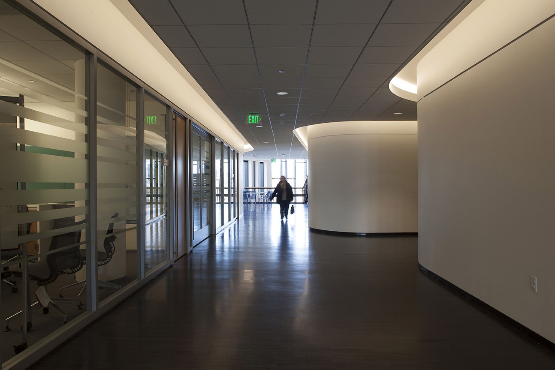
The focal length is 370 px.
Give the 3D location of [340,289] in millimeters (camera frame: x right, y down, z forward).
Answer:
(820, 1370, 4809)

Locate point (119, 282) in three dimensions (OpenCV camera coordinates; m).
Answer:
(-1.99, 1.23, 4.61)

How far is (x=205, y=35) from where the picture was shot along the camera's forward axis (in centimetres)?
421

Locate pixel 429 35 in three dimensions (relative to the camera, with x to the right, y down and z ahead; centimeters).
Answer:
(177, -174, 427)

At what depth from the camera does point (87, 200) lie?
3.57m

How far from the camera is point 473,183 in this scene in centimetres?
427

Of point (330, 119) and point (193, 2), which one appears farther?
point (330, 119)

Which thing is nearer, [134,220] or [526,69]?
[526,69]

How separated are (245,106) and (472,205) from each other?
5.07 metres

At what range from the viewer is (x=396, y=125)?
374 inches

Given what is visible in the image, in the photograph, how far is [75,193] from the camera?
336 cm

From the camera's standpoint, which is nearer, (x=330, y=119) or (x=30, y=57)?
(x=30, y=57)

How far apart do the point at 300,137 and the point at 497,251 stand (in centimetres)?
1067

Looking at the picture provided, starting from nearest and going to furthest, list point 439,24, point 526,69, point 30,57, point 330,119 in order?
point 30,57 < point 526,69 < point 439,24 < point 330,119

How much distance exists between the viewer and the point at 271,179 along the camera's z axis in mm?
29531

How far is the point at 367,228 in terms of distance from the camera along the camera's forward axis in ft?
31.7

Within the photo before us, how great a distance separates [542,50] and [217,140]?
845 cm

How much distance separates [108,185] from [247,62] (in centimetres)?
249

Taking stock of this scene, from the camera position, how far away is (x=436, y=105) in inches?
204

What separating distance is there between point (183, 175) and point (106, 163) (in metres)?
3.01

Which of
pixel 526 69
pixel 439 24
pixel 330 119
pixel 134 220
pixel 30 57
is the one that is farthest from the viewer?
pixel 330 119

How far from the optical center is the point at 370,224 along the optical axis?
9.66 metres

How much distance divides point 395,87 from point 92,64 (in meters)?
5.09
